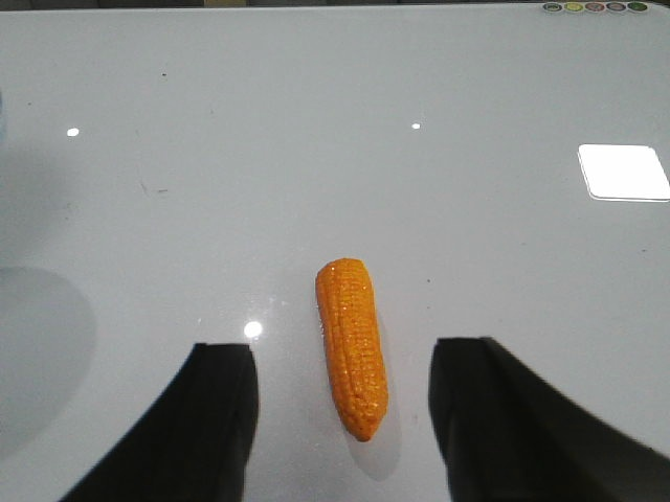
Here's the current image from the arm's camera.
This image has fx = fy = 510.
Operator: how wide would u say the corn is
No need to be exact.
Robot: 0.04 m
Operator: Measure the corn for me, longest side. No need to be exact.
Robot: 0.13 m
